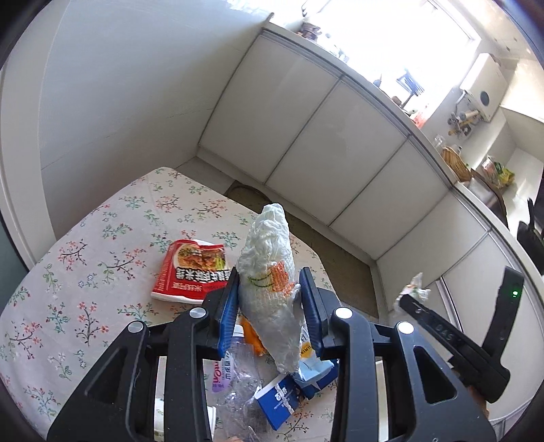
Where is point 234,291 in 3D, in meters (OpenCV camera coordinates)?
(-0.018, 0.034, 0.097)

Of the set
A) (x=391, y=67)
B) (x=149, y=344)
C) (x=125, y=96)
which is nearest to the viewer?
(x=149, y=344)

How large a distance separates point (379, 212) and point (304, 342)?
0.900m

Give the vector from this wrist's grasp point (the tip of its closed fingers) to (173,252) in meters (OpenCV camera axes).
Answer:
(-0.137, 0.008, 0.135)

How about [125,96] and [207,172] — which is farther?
[207,172]

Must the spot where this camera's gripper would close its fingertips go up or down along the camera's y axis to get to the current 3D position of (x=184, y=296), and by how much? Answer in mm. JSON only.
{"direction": "down", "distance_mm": 62}

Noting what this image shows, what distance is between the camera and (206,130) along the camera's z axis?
0.909 metres

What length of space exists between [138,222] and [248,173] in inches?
29.38

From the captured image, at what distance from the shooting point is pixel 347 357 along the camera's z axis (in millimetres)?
51

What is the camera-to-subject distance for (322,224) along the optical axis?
3.566 feet

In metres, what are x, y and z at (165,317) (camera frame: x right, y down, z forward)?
(-0.146, 0.130, 0.237)

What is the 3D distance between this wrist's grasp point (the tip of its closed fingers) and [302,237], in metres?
0.910

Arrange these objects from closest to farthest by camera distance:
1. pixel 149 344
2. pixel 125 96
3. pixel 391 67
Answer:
pixel 149 344 < pixel 125 96 < pixel 391 67

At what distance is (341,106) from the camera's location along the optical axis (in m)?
0.743

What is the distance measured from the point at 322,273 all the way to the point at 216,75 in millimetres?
773

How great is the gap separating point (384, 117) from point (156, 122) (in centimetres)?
87.0

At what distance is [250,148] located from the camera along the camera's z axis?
3.037 ft

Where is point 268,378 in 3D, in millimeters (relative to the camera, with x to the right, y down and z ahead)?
(-6, 232, 248)

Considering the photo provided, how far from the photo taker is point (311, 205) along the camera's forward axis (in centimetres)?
103.8

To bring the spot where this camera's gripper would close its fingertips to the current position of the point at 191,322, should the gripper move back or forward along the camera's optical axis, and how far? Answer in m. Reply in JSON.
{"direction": "back", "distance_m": 0.063}

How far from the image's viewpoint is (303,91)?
2.424 feet

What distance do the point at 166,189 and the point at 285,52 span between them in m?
0.733

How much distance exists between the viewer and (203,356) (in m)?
0.061

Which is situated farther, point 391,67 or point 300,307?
point 391,67

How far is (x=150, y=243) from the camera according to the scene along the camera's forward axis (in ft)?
0.970

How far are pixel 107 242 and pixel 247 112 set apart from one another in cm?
79.1
